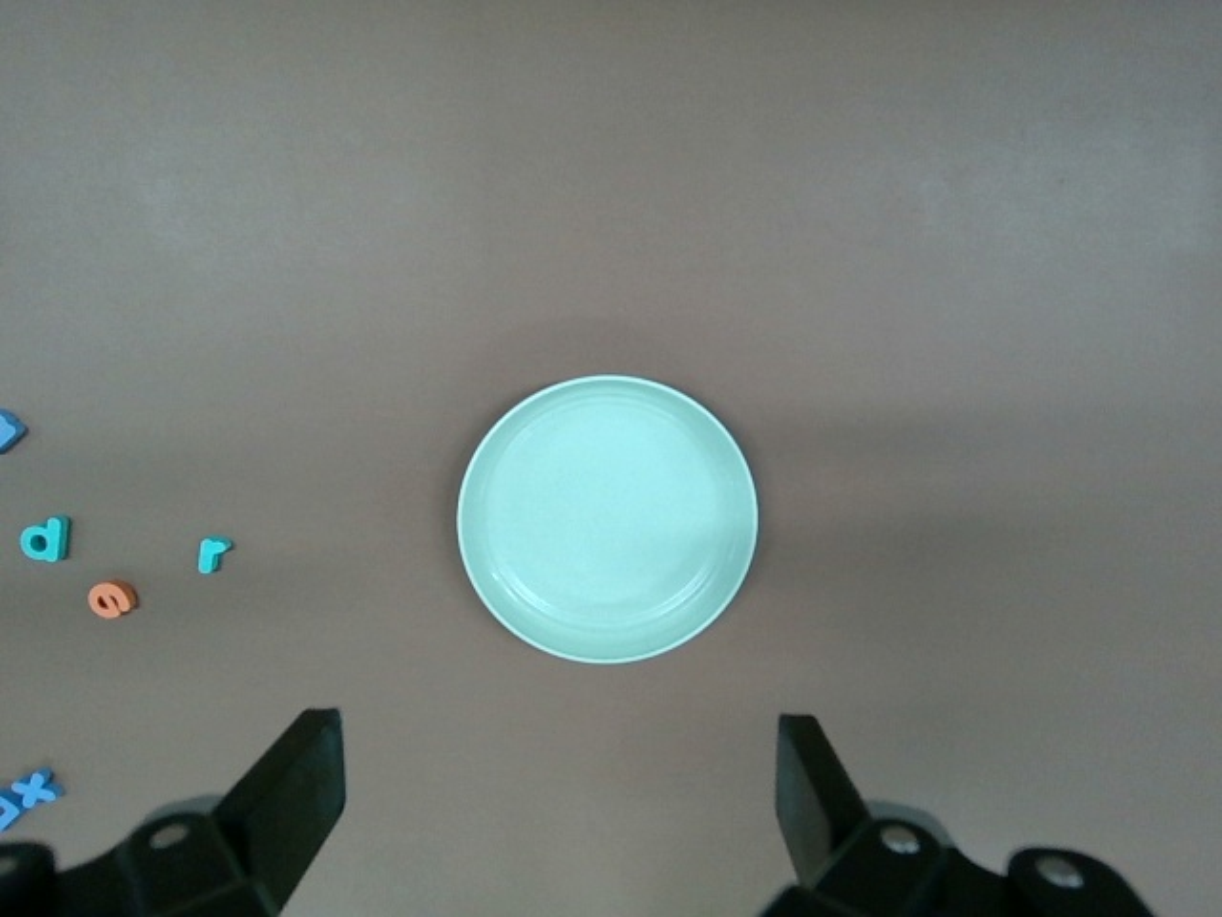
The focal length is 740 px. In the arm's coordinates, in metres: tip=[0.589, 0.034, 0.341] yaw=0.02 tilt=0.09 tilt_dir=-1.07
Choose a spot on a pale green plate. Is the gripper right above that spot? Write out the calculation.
Pale green plate: pixel (608, 518)
Going straight down, the gripper lands at: (574, 455)
Offset right in the image ≈ 0.022 m
Offset up in the image ≈ -0.044 m
Image right, in the arm's axes = (cos(yaw), sin(yaw)) = (cos(0.02), sin(0.02)) = (1.000, 0.020)
Image up, in the arm's axes = (-sin(yaw), cos(yaw)) = (-0.020, 1.000)
Move = offset right × image right + offset up × image up = 0.022 × (1.000, 0.020) + (-0.044) × (-0.020, 1.000) = (0.023, -0.044) m
Target = tip + move = (0.589, 0.034) + (0.023, -0.044) = (0.612, -0.010) m
Distance to move = √(0.023² + (-0.044)²) = 0.050 m
Lined up (within 0.02 m)? 0.050 ≥ 0.02, so no
